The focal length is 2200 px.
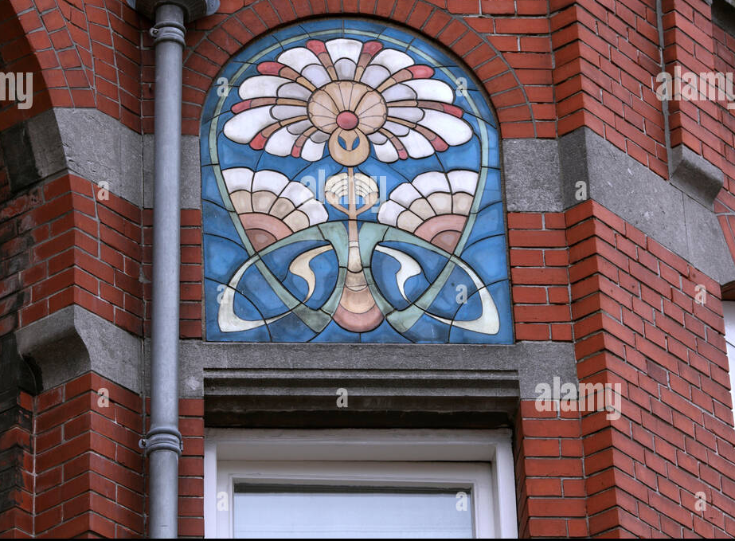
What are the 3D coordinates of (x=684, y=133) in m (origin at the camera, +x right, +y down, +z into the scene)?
(1.52, -0.66, 10.56)

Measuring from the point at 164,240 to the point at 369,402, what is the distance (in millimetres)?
1145

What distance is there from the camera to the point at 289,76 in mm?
10317

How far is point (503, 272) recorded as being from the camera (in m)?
9.95

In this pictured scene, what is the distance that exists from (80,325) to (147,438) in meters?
0.59

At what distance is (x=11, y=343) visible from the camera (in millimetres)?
9554

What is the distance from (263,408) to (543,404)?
48.1 inches

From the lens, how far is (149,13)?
33.6 feet

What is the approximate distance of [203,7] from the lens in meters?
10.2

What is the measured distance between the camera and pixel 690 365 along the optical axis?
10050mm

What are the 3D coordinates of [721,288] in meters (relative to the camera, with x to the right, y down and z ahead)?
(1.72, 0.08, 10.73)

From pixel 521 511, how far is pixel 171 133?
7.44 feet

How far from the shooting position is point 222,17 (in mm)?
10371

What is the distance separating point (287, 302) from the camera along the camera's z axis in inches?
385

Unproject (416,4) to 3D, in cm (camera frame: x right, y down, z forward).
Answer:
(23, -127, 1054)

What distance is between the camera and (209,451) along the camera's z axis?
967 centimetres

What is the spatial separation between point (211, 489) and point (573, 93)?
2.53 metres

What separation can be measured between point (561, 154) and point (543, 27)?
0.71 meters
